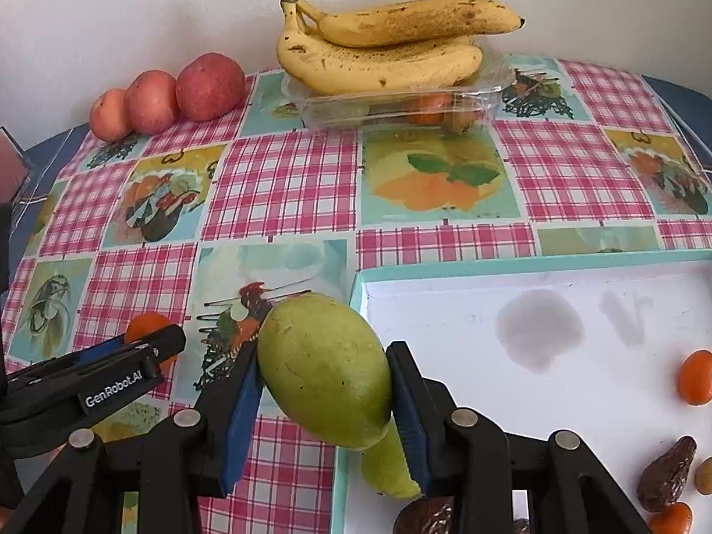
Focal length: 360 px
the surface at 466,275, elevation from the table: 0.6 in
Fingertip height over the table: 3.1 in
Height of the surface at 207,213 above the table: 0.0 in
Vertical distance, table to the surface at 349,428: 3.9 in
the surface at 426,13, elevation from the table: 3.3 in
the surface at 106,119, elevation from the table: 1.4 in
